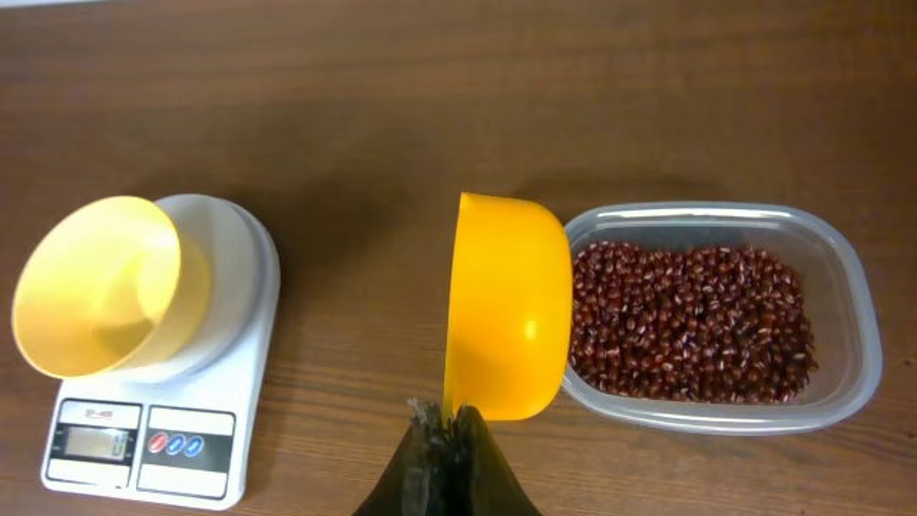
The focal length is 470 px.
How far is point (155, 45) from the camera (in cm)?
48.7
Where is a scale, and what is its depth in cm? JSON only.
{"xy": [154, 422], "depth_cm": 32.1}
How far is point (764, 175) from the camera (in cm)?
33.8
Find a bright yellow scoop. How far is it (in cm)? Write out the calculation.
Location: (510, 298)
Endpoints: (451, 304), (571, 313)
Apparent span = sqrt((571 - 451)**2 + (313 - 304)**2) = 120 px
Real span ~ 2.8 cm
Distance = focal length * real span / apparent span = 470 * 2.8 / 120 = 11.0 cm
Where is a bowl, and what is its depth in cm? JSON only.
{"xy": [677, 227], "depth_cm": 26.8}
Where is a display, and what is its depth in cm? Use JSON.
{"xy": [101, 443], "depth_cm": 32.4}
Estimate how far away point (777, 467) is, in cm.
27.5
